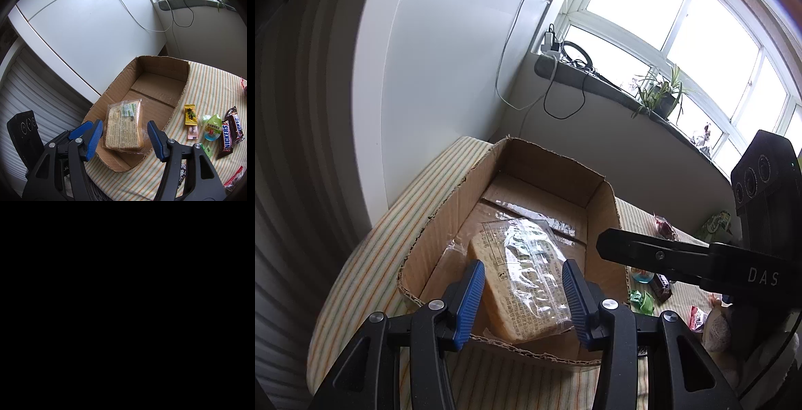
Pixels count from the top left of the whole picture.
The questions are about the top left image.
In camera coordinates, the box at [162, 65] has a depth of 231 millimetres.
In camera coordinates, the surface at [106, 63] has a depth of 322 millimetres.
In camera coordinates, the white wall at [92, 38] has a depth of 255 millimetres.
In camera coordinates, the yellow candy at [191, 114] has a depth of 157 millimetres.
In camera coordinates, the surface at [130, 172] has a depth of 154 millimetres.
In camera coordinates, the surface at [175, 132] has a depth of 163 millimetres.
